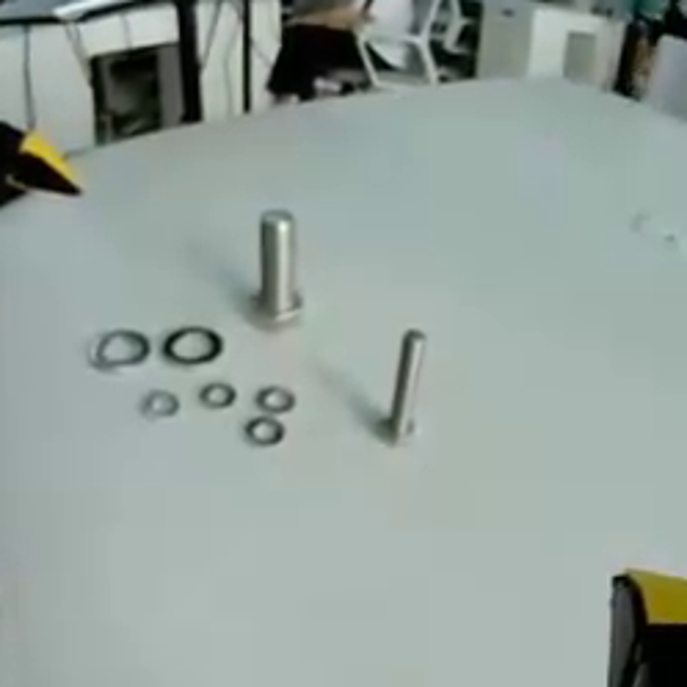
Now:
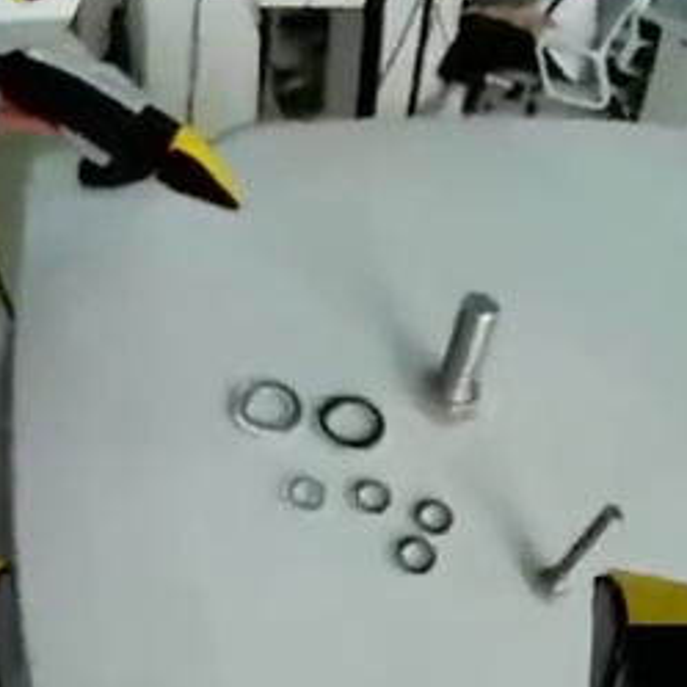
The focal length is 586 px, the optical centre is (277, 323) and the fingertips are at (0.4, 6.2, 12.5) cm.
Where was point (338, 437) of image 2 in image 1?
[184, 358]
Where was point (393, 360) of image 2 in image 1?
[225, 293]
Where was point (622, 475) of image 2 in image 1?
[447, 341]
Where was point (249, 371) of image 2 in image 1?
[102, 326]
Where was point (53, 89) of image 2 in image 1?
out of view
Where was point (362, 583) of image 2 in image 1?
[222, 462]
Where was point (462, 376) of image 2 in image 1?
[280, 287]
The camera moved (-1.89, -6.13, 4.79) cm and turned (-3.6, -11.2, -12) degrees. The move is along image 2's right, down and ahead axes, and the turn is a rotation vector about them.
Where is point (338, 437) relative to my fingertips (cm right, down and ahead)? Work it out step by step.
Same point in image 1: (184, 358)
Lens distortion: small
Corrected for the turn = (184, 358) rotated by (3.6, 11.2, 12) degrees = (297, 313)
Parallax in y = 313 - 437 = -124 px
Pixels from centre = 313 - 323 = -10 px
Depth = (focal length · move down - pixels from centre · move ahead) / parallax = (586 · (-6.13) - (-10) · 4.79) / (-124) = (-3592.18 - (-47.9)) / (-124) = -3544.28 / (-124) = 28.6 cm
Right of the camera = (x - centre x) · depth / focal length = (338 - 277) · 28.6 / 586 = 3.0 cm
Down from the camera = (y - centre y) · depth / focal length = (437 - 323) · 28.6 / 586 = 5.6 cm
Offset = (right, down, depth) - fingertips = (3.0, 5.6, 28.6) - (0.4, 6.2, 12.5) = (2.6, -0.6, 16.1) cm
Between the fingers? no
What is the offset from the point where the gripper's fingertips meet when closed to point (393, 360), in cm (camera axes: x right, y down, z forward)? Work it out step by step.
Same point in image 1: (225, 293)
Lens distortion: small
Corrected for the turn = (225, 293) rotated by (3.6, 11.2, 12) degrees = (351, 258)
Parallax in y = 258 - 360 = -102 px
Pixels from centre = 258 - 323 = -65 px
Depth = (focal length · move down - pixels from centre · move ahead) / parallax = (586 · (-6.13) - (-65) · 4.79) / (-102) = (-3592.18 - (-311.35)) / (-102) = -3280.83 / (-102) = 32.2 cm
Right of the camera = (x - centre x) · depth / focal length = (393 - 277) · 32.2 / 586 = 6.4 cm
Down from the camera = (y - centre y) · depth / focal length = (360 - 323) · 32.2 / 586 = 2.0 cm
Offset = (right, down, depth) - fingertips = (6.4, 2.0, 32.2) - (0.4, 6.2, 12.5) = (6.0, -4.2, 19.7) cm
Between the fingers? no
